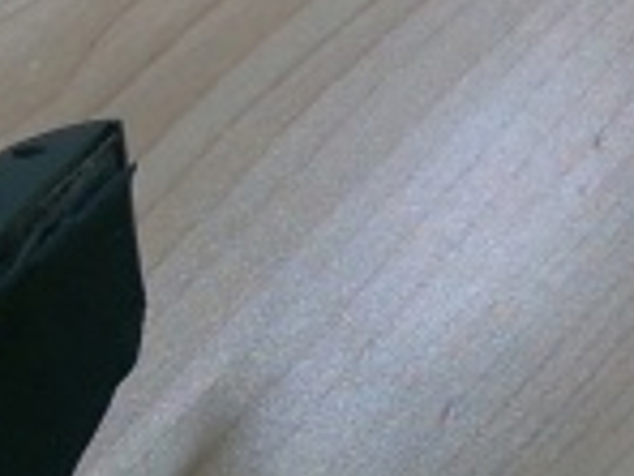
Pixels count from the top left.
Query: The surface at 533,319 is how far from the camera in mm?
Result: Approx. 131 millimeters
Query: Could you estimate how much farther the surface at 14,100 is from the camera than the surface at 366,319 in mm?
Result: Approx. 22 millimeters
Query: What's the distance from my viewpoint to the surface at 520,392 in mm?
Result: Approx. 127 millimeters
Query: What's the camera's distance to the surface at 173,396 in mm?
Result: Approx. 131 millimeters
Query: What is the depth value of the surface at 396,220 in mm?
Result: Approx. 140 millimeters
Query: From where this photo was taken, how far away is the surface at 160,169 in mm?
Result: Approx. 147 millimeters
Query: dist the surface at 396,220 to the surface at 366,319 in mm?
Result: Approx. 16 millimeters
